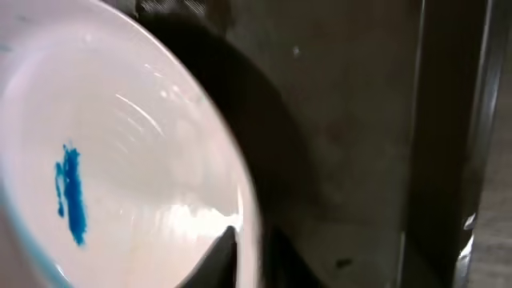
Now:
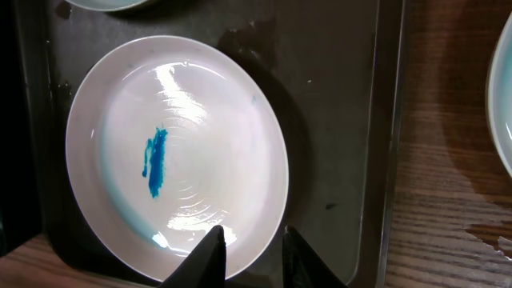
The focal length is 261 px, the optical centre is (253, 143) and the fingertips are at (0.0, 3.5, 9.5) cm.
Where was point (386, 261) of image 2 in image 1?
out of view
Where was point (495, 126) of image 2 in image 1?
out of view
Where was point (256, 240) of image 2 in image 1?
out of view
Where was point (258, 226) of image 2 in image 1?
out of view
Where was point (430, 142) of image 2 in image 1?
out of view
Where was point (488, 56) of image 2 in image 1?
out of view
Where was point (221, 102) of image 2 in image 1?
[148, 105]
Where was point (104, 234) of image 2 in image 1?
out of view
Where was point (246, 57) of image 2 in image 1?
[180, 14]
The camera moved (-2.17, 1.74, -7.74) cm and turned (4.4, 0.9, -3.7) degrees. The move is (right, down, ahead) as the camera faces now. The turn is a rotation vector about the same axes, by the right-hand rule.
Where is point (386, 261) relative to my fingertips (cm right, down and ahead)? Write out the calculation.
Match in image 1: out of view, so can't triangulate
Estimated depth ≈ 16.6 cm
Right of the camera = (x − centre x) × depth / focal length = (386 − 253) × 16.6 / 261 = 8.5 cm
Down from the camera = (y − centre y) × depth / focal length = (261 − 143) × 16.6 / 261 = 7.5 cm
Offset = (right, down, depth) − fingertips = (8.5, 7.5, 16.6) − (0.0, 3.5, 9.5) = (8.5, 4.0, 7.1) cm
Between the fingers? no
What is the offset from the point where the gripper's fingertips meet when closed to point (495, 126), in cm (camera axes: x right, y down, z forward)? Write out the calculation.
Match in image 1: out of view, so can't triangulate
Estimated depth ≈ 13.3 cm
Right of the camera ≈ 12.5 cm
Down from the camera ≈ -0.9 cm
Offset = (right, down, depth) − fingertips = (12.5, -0.9, 13.3) − (0.0, 3.5, 9.5) = (12.5, -4.4, 3.8) cm
Between the fingers? no
